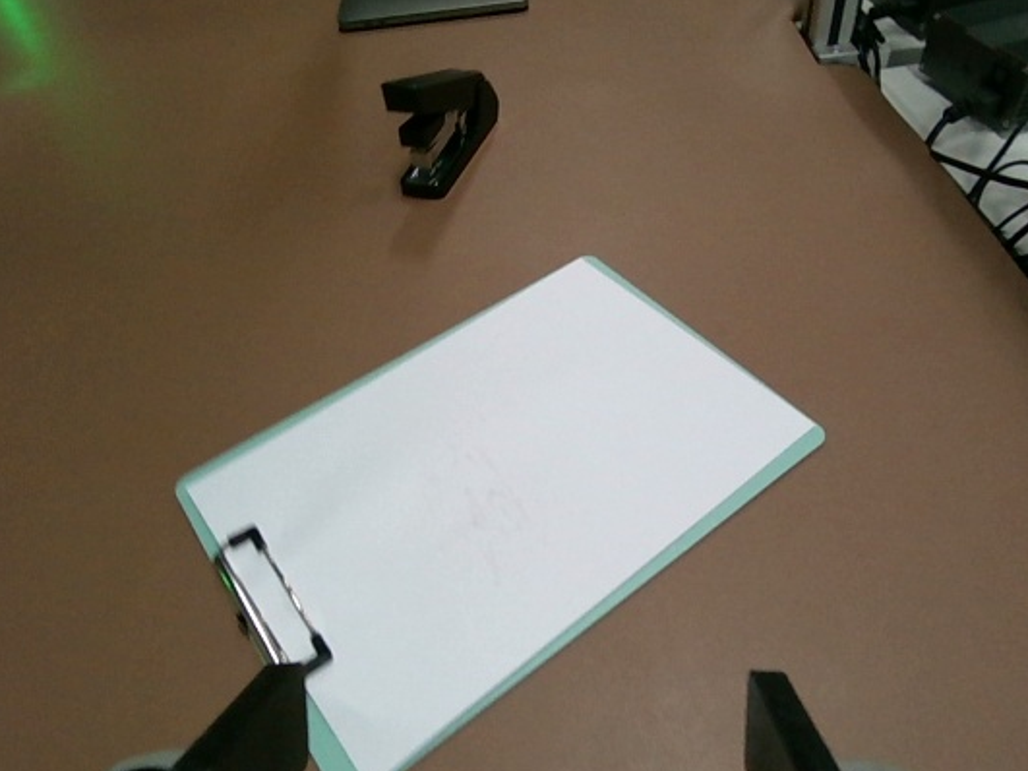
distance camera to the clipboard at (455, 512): 40.7 centimetres
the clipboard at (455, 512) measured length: 30.8 centimetres
